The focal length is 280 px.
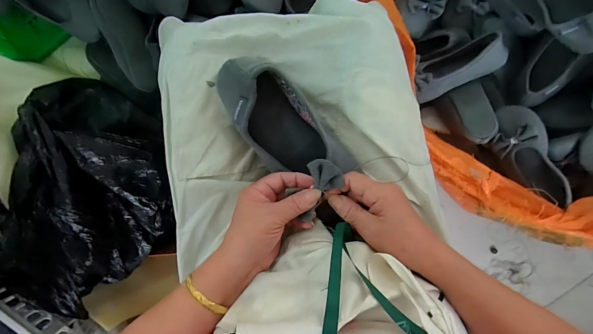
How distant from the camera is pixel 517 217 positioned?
0.489 meters

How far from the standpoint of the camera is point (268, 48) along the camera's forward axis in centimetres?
36.6

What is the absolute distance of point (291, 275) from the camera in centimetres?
29.2

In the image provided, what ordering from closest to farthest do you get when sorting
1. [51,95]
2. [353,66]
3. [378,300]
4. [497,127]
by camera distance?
[378,300]
[353,66]
[497,127]
[51,95]

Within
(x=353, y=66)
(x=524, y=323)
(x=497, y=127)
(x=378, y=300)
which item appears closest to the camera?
(x=378, y=300)

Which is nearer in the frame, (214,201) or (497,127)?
(214,201)

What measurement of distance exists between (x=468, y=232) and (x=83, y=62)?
1176 mm

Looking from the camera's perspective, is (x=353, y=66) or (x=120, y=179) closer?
(x=353, y=66)

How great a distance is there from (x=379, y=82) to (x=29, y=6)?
861 mm

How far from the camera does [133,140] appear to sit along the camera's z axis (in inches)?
23.32

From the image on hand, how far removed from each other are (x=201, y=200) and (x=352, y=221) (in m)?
0.189

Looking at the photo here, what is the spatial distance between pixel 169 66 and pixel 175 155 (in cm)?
11.4

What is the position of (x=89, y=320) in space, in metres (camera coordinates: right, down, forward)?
(-0.474, 0.352, 0.643)

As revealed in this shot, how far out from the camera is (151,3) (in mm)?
579

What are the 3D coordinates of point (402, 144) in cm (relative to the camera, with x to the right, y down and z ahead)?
(13.4, -2.9, 36.3)

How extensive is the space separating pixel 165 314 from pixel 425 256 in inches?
10.17

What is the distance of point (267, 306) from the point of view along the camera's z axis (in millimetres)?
260

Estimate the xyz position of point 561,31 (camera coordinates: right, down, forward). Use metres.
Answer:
(0.471, -0.241, 0.515)

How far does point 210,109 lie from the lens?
0.353 metres

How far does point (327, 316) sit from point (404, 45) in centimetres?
48.3

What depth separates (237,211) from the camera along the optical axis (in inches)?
12.32

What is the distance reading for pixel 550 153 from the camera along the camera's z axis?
0.592 meters

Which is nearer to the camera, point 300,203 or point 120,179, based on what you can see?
point 300,203
